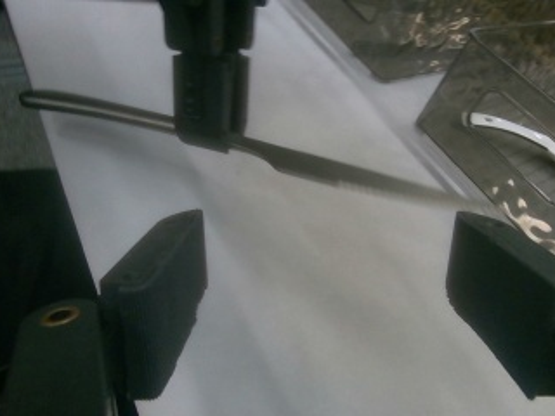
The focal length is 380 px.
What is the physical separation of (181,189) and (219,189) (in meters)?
0.02

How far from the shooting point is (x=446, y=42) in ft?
1.02

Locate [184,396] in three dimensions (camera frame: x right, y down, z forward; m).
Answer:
(-0.037, 0.074, 0.150)

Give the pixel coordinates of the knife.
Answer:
(342, 177)

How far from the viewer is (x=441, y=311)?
0.651ft

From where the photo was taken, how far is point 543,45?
12.12 inches

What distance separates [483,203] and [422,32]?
13.9cm

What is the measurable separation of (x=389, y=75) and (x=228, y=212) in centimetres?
19.6

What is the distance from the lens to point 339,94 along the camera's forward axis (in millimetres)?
293

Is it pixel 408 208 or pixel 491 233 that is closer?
pixel 491 233

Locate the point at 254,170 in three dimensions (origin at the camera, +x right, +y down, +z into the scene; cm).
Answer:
(-1.4, -2.2, 22.8)

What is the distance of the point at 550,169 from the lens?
0.21 meters

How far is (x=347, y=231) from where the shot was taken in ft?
0.71

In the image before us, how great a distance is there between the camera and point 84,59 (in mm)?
252

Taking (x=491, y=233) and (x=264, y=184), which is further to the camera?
(x=264, y=184)

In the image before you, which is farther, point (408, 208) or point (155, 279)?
point (408, 208)

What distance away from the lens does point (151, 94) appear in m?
0.25

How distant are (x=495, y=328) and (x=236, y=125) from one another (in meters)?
0.13
